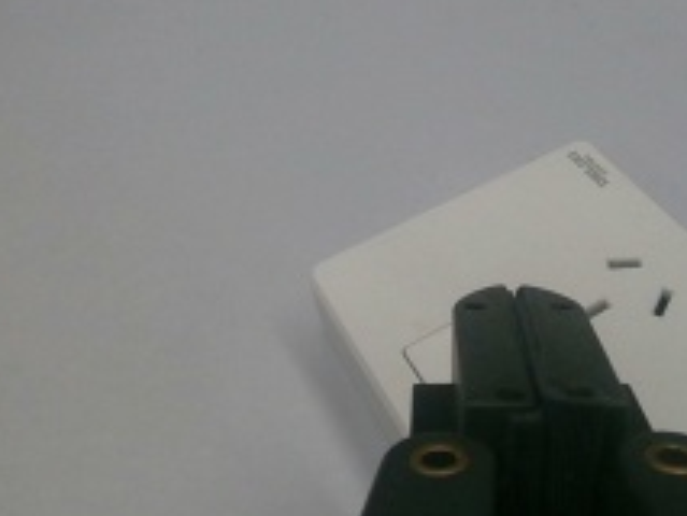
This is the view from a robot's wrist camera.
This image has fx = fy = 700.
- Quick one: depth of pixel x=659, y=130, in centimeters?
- About 22.1 centimeters from the camera.
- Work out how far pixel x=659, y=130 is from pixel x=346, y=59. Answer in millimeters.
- About 114 millimeters.
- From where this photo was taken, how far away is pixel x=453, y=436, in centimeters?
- Its depth is about 7.3 centimeters.
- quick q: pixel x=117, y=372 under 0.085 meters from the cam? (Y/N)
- N
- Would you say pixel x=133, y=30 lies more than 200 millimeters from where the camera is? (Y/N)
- Y
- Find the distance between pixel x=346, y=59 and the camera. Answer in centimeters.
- I'd estimate 26.4 centimeters.
